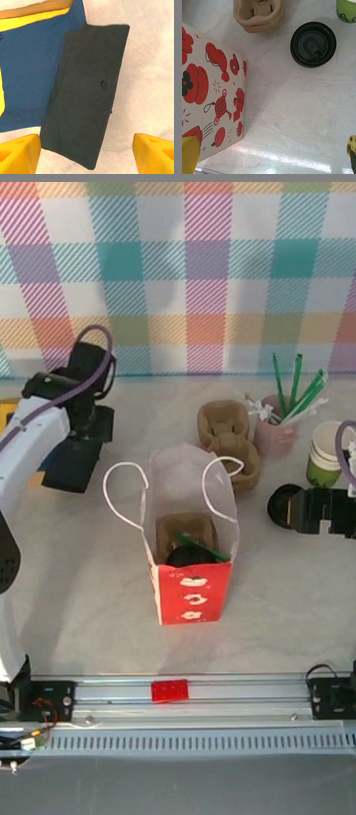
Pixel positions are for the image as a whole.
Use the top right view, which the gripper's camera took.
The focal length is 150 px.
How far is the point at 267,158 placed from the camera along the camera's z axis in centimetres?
35.1

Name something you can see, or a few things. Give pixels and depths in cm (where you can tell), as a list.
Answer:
- takeout coffee (313, 44): 31.6 cm
- brown cup carrier (258, 13)
- table (311, 110): 33.0 cm

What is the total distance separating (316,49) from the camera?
31.5 centimetres

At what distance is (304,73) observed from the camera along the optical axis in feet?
1.125

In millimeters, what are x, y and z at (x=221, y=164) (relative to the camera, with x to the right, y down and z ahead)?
(-123, 202, 388)

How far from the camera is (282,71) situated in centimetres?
36.0

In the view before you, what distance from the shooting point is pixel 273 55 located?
1.218ft

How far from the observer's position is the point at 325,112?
0.320 meters

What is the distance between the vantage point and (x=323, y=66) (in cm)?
33.1

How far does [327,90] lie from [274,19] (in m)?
0.187

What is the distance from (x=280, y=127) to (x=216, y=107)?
0.531ft

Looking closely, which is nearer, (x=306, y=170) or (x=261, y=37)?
(x=306, y=170)

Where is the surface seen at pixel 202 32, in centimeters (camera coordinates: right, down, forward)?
(-20.0, -16.7, 45.3)

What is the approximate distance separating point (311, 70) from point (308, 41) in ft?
0.210

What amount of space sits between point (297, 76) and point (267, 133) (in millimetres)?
152

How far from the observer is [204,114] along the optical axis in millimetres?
222

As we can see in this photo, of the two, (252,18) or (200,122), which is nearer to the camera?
(200,122)

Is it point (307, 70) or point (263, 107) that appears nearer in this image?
point (307, 70)
